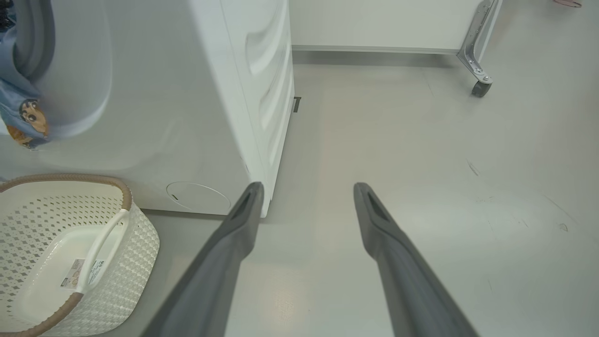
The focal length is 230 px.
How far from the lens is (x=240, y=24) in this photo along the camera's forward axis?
255mm

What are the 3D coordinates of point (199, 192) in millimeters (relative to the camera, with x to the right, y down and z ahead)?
(-162, 42, 376)

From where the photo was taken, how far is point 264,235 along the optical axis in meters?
0.433

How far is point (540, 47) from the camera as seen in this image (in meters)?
0.969

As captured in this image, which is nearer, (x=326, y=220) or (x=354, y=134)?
(x=326, y=220)

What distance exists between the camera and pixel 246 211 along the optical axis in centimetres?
8.6

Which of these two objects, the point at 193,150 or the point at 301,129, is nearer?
the point at 193,150

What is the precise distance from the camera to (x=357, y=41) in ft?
2.585

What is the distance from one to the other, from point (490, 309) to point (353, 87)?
2.178 ft

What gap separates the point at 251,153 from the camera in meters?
0.327

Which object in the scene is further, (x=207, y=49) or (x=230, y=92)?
(x=230, y=92)

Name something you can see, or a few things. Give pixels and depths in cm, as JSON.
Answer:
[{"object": "basket", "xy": [136, 238], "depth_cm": 34.6}, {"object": "caster", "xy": [480, 90], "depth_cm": 71.4}]

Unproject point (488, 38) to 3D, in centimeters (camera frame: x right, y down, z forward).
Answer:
(66.8, -45.0, 76.3)

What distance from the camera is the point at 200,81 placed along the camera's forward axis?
0.217 metres

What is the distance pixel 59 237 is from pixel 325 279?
0.529 meters

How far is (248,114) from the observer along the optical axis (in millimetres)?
305

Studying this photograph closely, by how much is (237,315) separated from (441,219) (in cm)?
41.1

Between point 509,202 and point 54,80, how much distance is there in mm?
782
